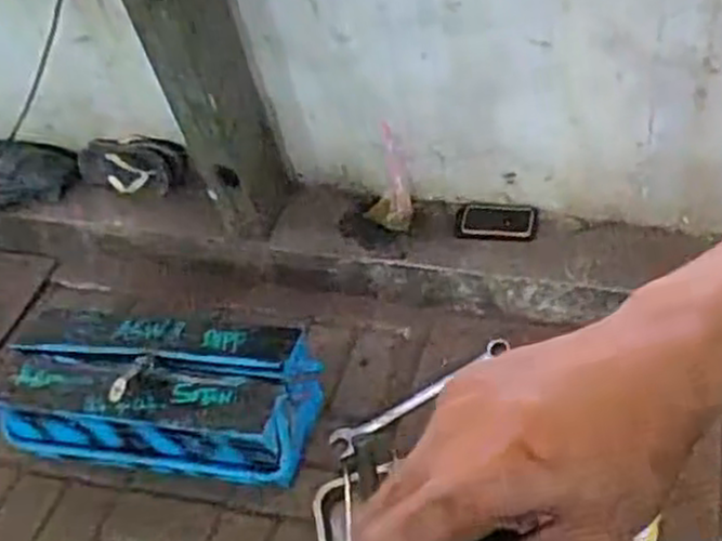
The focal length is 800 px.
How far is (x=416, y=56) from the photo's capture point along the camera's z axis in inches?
60.96

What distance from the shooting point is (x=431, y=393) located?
5.453 ft

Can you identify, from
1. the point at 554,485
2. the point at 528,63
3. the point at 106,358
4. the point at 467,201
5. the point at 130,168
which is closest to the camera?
the point at 554,485

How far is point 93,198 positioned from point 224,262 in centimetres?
36.9

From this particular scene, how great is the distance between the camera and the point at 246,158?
1.72m

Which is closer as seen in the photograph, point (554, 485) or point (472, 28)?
point (554, 485)

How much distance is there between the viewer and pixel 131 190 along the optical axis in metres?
1.99

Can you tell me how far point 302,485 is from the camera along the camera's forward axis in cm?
152.8

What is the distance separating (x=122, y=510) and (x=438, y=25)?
1066 mm

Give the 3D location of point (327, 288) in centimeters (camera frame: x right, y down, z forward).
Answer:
(-6.8, 3.8, 180.0)

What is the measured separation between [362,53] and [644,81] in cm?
54.6

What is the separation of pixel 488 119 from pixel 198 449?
2.681 feet

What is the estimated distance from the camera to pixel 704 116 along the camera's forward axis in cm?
132.7

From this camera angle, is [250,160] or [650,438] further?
[250,160]

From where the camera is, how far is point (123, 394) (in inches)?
58.29

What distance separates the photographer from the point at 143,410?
1.49 meters

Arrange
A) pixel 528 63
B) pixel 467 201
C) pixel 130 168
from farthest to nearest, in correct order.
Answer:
1. pixel 130 168
2. pixel 467 201
3. pixel 528 63

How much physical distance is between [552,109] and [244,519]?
0.94 metres

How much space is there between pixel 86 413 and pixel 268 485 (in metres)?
0.35

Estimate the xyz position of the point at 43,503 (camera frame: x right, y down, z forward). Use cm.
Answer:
(-57.4, 43.0, 163.3)

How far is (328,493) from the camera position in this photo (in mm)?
1499

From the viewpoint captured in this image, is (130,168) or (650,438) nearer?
(650,438)

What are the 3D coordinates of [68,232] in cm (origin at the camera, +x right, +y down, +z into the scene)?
(-67.3, -9.3, 204.2)
